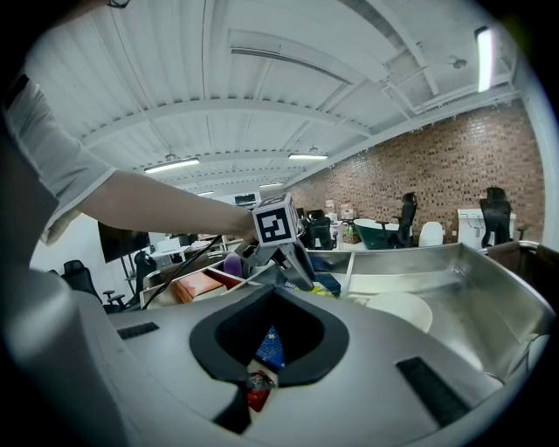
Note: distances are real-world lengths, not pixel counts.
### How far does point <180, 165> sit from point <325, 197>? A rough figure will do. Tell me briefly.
I get 4.1 metres.

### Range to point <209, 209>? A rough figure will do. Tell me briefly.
Roughly 0.2 metres from the viewpoint.

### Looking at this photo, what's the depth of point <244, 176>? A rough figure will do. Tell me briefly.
4.1 metres.

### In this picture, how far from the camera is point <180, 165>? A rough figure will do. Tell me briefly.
I'd estimate 2.1 metres.

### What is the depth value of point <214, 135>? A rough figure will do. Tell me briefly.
That's 2.1 metres.

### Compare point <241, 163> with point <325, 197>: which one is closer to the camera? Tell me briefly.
Looks like point <241, 163>.

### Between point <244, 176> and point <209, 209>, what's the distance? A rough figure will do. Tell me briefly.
Close to 4.3 metres.

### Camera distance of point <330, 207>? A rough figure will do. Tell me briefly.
It's roughly 4.0 metres from the lens.

